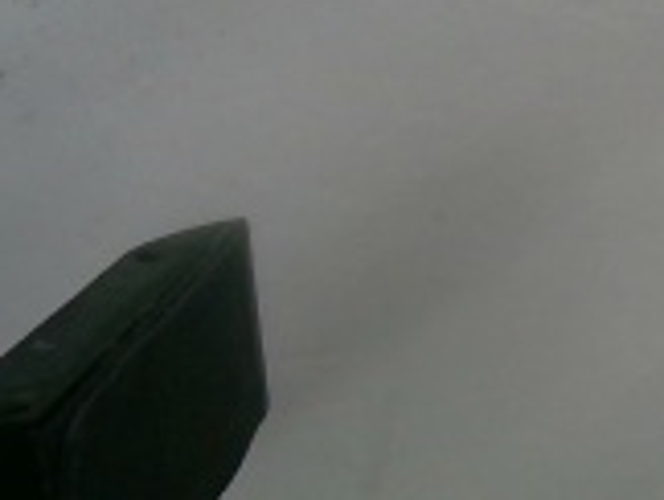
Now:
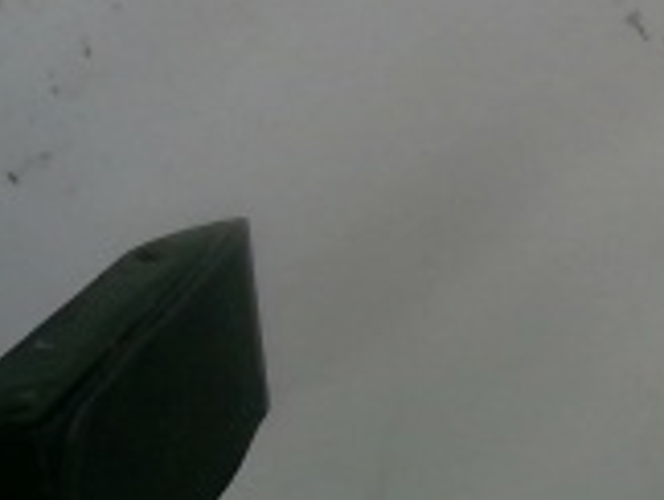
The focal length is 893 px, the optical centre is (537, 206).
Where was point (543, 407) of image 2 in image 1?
[561, 391]
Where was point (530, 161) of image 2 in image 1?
[561, 111]
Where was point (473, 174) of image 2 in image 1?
[496, 122]
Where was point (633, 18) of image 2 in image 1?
out of view
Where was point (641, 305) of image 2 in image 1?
out of view
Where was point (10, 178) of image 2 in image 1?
out of view
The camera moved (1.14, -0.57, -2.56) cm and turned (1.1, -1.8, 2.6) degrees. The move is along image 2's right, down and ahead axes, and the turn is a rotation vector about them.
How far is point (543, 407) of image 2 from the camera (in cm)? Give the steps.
In image 1: (561, 391)
Lens distortion: small
With the camera's turn undone = (561, 391) rotated by (-1.1, 1.8, -2.6) degrees = (598, 407)
Shift in x = 598 - 543 = 55 px
Pixels from centre = 598 - 537 = 61 px
Depth = (focal length * move right - pixels from centre * move ahead) / shift = (893 * 1.14 - 61 * (-2.56)) / 55 = (1018.02 - (-156.16)) / 55 = 1174.18 / 55 = 21.3 cm
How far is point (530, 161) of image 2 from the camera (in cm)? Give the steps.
In image 1: (561, 111)
Lens distortion: small
With the camera's turn undone = (561, 111) rotated by (-1.1, 1.8, -2.6) degrees = (585, 127)
Shift in x = 585 - 530 = 55 px
Pixels from centre = 585 - 537 = 48 px
Depth = (focal length * move right - pixels from centre * move ahead) / shift = (893 * 1.14 - 48 * (-2.56)) / 55 = (1018.02 - (-122.88)) / 55 = 1140.9 / 55 = 20.7 cm
